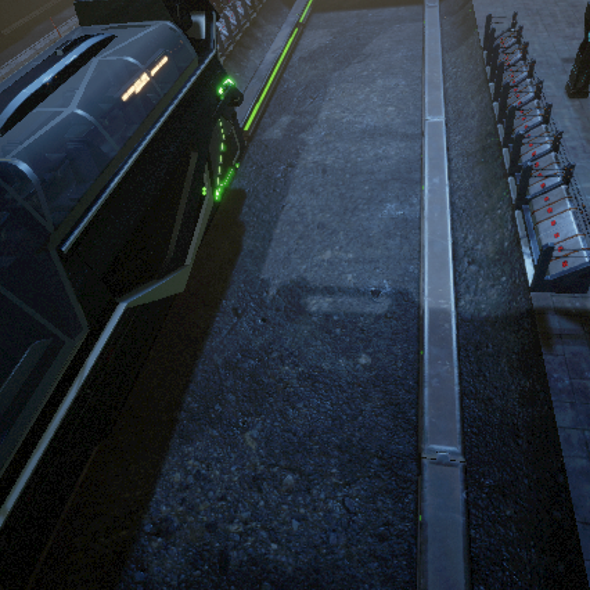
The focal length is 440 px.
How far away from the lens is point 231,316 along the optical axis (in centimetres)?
1067

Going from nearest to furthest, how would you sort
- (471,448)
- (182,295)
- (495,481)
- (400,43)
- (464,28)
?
(495,481), (471,448), (182,295), (464,28), (400,43)

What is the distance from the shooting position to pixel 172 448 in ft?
29.7

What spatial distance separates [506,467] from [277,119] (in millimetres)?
13220

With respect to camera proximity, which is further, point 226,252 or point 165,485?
point 226,252

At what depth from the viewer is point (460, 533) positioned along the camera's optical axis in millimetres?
6522

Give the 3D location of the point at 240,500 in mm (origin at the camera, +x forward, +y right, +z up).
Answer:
(8221, -862, -3425)

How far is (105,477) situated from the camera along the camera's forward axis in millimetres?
9019

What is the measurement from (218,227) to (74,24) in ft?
61.9

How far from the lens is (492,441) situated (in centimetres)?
762

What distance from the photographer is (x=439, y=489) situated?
6.90 metres

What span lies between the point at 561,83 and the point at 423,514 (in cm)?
1273

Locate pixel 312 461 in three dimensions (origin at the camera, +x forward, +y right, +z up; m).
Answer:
(8.32, 0.37, -2.89)

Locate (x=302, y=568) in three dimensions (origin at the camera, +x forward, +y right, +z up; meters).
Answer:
(7.42, 0.18, -4.12)

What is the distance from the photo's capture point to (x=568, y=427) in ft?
21.7

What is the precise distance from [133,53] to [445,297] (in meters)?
8.55

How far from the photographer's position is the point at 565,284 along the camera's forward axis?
25.4ft

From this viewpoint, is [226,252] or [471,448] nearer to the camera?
[471,448]

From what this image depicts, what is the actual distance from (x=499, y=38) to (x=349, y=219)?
29.3ft

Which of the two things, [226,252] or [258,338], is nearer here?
[258,338]

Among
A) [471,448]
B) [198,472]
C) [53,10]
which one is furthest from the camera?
[53,10]

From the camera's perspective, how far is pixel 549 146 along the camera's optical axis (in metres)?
9.44

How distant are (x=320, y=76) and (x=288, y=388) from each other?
13.6 meters
